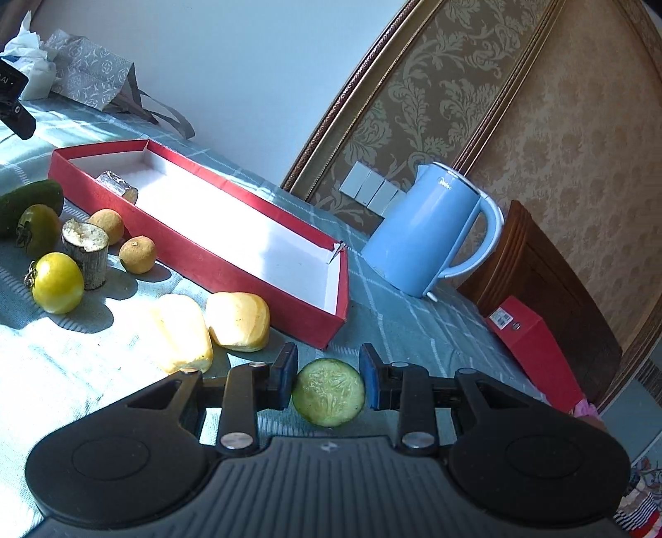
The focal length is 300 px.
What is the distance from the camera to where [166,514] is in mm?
33

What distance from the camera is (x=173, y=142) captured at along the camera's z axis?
519 mm

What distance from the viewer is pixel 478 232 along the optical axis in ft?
2.925

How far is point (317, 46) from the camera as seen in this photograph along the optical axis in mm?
641

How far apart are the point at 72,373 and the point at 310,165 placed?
0.701 metres

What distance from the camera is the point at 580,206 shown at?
0.916 meters

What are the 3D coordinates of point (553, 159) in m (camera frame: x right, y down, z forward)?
(0.800, -0.413, 0.825)

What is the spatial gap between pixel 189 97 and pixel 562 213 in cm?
131.3

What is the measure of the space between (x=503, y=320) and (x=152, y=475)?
0.736 meters

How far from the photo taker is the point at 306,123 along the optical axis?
2.371 feet

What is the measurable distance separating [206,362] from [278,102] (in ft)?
2.407

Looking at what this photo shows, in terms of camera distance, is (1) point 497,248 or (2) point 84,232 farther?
(1) point 497,248

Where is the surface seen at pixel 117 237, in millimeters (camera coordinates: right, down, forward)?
(-158, -29, 193)

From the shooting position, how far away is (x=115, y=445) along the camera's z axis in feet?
0.149

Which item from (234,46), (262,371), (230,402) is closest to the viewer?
(230,402)

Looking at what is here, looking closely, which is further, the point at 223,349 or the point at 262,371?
the point at 223,349

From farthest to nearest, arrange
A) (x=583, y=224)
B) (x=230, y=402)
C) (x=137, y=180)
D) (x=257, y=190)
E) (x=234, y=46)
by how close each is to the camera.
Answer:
(x=583, y=224) → (x=234, y=46) → (x=257, y=190) → (x=137, y=180) → (x=230, y=402)

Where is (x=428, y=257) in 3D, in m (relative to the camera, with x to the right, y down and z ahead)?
(0.175, -0.033, 0.523)

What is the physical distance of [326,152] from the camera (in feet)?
2.350

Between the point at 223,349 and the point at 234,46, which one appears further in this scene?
the point at 234,46

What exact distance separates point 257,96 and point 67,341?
756 millimetres

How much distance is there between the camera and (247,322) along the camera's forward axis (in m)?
0.194

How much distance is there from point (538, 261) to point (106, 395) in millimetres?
1173
